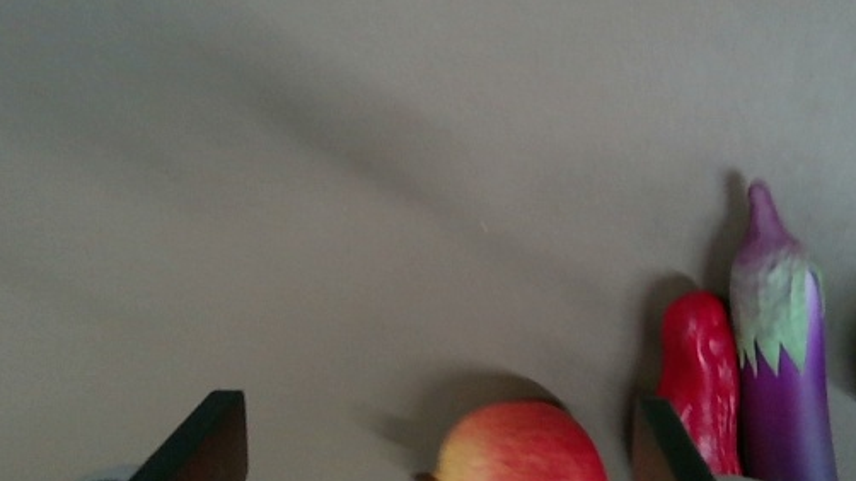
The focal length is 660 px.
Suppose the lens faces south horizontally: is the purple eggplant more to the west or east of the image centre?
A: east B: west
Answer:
B
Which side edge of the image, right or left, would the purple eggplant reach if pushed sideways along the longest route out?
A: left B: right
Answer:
A
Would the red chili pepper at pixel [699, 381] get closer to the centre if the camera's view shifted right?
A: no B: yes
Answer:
B
